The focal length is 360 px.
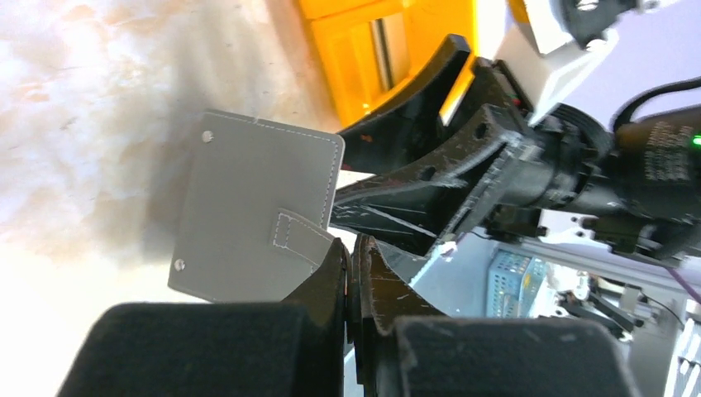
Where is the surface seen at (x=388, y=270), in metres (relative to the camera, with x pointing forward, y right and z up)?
(0.107, 0.010, -0.022)

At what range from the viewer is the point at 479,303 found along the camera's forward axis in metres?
0.867

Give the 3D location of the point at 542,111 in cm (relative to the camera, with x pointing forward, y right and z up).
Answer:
(17.0, 9.0, 4.2)

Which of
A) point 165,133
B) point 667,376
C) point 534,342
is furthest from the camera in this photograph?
point 667,376

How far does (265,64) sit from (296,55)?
3.2 centimetres

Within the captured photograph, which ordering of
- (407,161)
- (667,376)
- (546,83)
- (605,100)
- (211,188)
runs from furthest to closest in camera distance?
(667,376) → (605,100) → (407,161) → (211,188) → (546,83)

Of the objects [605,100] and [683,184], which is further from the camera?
[605,100]

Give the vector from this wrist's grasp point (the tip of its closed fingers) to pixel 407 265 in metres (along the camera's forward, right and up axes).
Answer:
(0.359, 0.073, -0.076)

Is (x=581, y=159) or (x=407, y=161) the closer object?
(x=581, y=159)

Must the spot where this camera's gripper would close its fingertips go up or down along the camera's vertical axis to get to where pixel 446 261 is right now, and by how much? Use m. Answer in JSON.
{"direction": "down", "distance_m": 0.094}

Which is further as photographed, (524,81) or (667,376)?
(667,376)

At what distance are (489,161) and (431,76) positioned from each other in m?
0.072

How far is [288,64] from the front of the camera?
11.00 inches

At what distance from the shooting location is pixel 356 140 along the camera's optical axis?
234mm

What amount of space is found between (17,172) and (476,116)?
0.716 ft

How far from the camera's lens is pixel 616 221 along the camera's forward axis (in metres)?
0.241

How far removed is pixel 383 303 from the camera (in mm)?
82

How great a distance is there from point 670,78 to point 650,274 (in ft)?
1.244

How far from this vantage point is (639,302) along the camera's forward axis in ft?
2.989

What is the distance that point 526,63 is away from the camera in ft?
0.568

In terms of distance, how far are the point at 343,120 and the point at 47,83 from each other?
19.8 cm

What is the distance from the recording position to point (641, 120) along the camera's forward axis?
0.629 feet

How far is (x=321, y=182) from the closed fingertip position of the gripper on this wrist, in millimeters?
41

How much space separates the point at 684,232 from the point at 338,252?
0.762ft

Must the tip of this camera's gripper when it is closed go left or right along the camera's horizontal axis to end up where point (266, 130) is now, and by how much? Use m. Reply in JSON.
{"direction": "left", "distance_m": 0.046}

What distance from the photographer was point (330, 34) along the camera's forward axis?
0.841 feet

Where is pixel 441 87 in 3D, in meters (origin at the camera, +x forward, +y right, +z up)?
(0.213, 0.051, 0.066)
